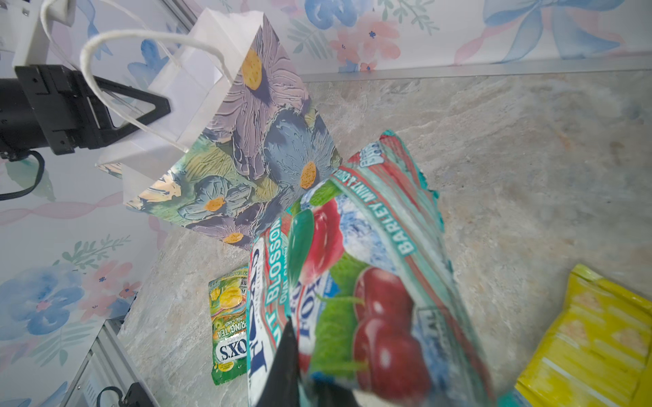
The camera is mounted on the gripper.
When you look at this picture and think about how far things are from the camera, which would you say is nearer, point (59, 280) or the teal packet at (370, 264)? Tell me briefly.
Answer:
the teal packet at (370, 264)
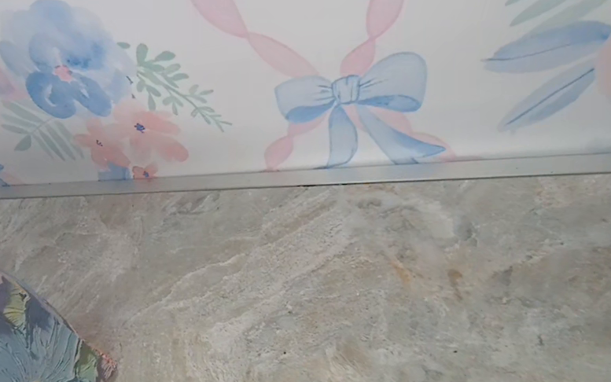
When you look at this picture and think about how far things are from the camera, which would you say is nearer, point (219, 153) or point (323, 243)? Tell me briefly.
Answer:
point (323, 243)
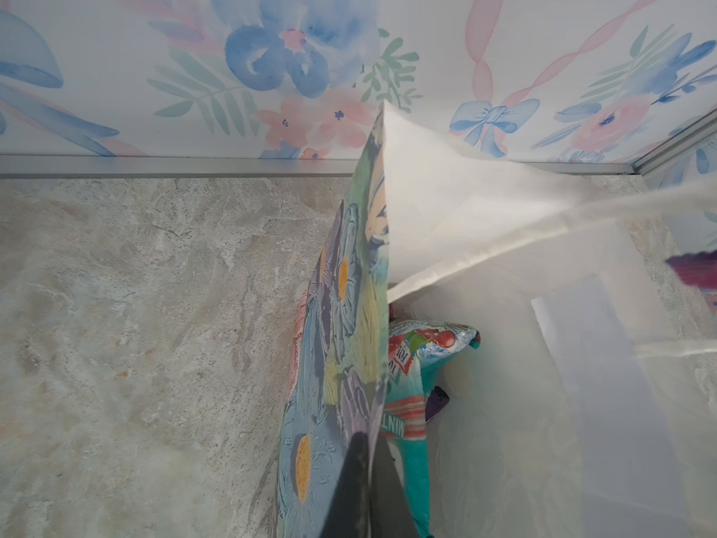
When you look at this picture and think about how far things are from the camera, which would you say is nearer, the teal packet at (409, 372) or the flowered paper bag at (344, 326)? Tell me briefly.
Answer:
the flowered paper bag
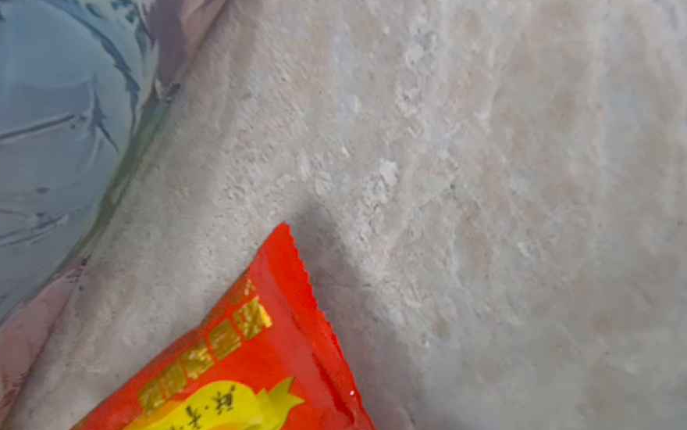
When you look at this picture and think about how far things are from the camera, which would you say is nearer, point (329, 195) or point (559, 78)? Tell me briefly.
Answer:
point (559, 78)
